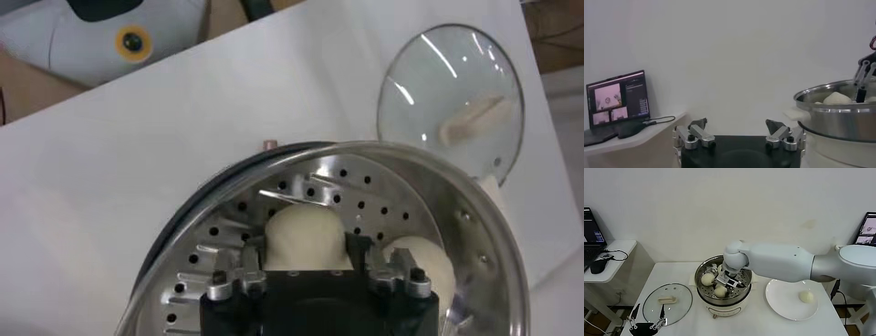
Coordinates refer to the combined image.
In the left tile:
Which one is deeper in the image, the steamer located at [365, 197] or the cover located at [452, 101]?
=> The cover
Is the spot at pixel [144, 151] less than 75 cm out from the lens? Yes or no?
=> Yes
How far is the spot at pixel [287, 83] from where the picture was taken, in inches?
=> 15 in
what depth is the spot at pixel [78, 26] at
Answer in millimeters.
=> 738 mm
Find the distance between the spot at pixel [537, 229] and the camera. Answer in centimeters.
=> 54 cm
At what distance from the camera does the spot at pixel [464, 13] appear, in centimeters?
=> 47 cm
